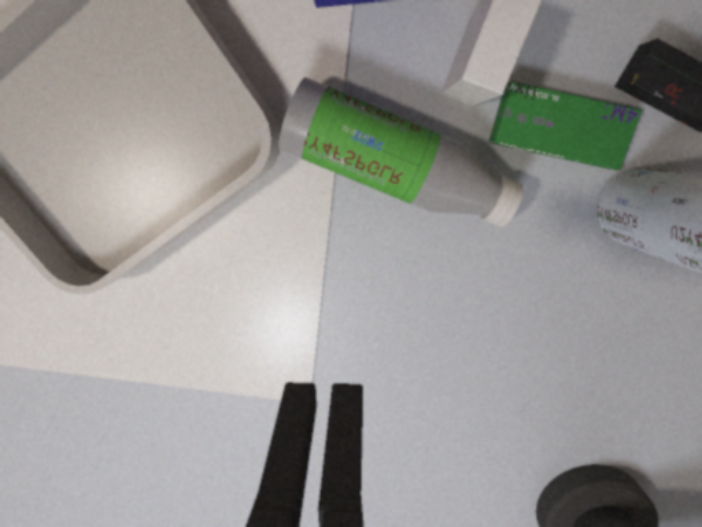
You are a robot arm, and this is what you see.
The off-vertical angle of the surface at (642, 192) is 0 degrees.
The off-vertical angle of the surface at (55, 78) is 90 degrees.
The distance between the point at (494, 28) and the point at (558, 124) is 9 centimetres.
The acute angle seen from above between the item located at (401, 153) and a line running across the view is 22 degrees.
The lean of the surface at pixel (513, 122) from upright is 90 degrees.
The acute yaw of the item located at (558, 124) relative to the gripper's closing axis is 12 degrees.
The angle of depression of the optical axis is 75 degrees.
